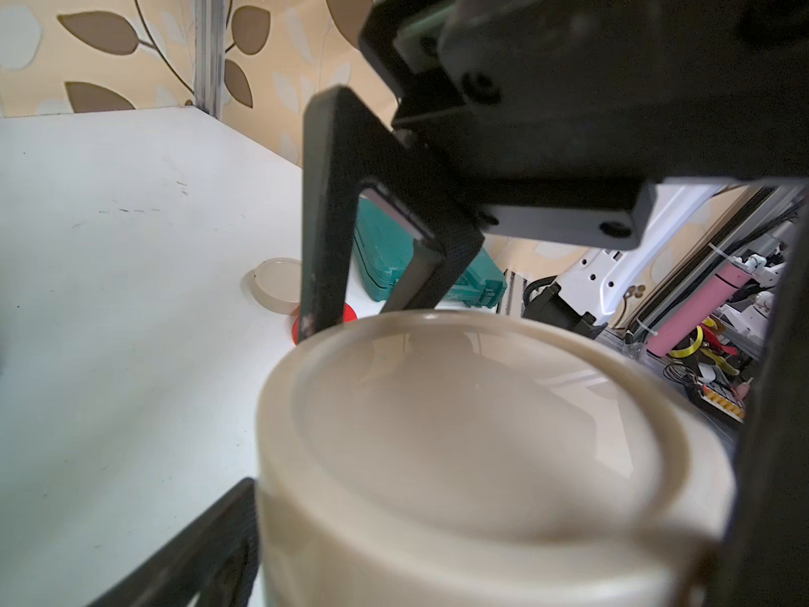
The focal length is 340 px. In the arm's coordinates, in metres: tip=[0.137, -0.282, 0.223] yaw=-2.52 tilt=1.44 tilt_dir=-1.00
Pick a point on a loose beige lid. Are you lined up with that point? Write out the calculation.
Loose beige lid: at (274, 284)
Going straight down, the gripper lands: below the picture
Offset right in the picture ≈ -0.130 m
Offset up in the picture ≈ 0.291 m
Picture right, in the arm's axes = (cos(yaw), sin(yaw)) = (cos(-2.52), sin(-2.52)) = (-0.813, -0.582)
Picture up, in the arm's axes = (-sin(yaw), cos(yaw)) = (0.582, -0.813)
Move = offset right × picture right + offset up × picture up = -0.130 × (-0.813, -0.582) + 0.291 × (0.582, -0.813) = (0.275, -0.161) m
Target = tip + move = (0.137, -0.282) + (0.275, -0.161) = (0.412, -0.443) m
Length of the move = √(0.275² + (-0.161)²) = 0.319 m
Lined up (within 0.02 m)? 0.319 ≥ 0.02, so no
